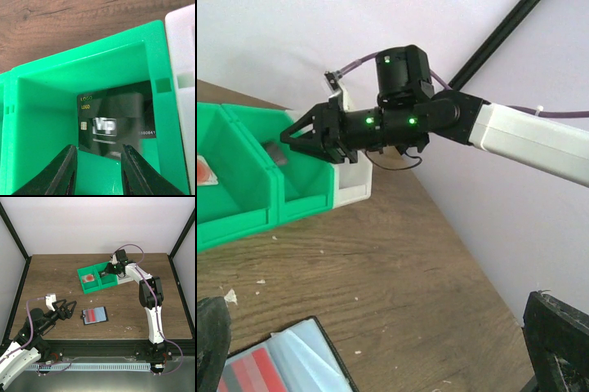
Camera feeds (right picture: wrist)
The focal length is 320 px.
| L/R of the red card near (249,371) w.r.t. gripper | left |
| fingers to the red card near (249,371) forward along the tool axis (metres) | 0.128 |
